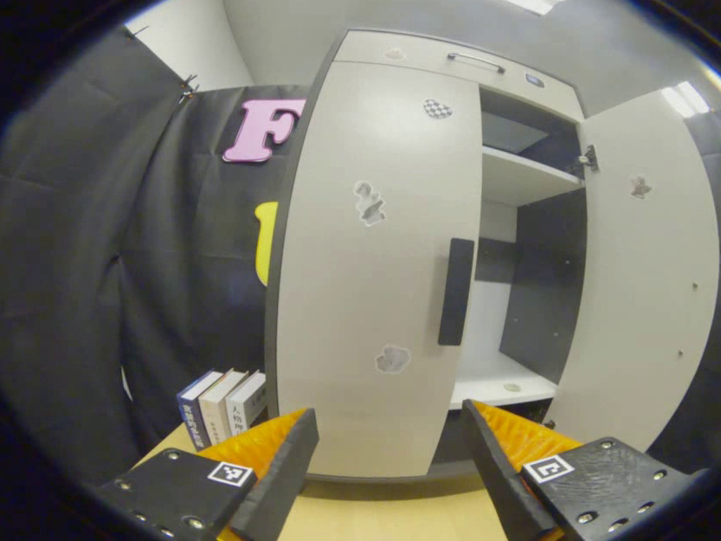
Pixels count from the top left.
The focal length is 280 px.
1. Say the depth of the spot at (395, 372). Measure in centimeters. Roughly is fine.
about 35 centimeters
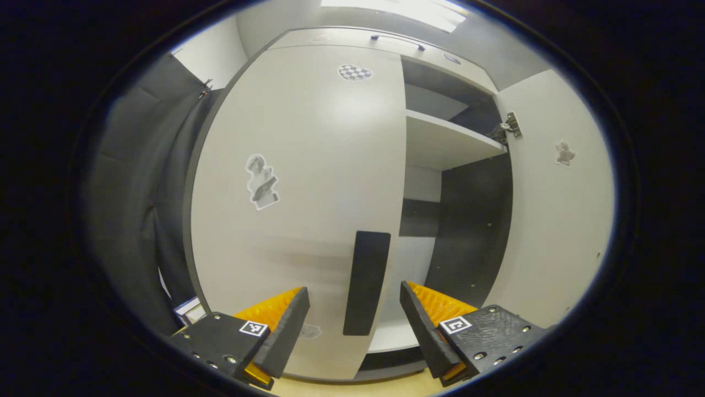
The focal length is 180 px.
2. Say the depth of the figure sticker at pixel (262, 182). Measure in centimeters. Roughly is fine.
about 17 centimeters
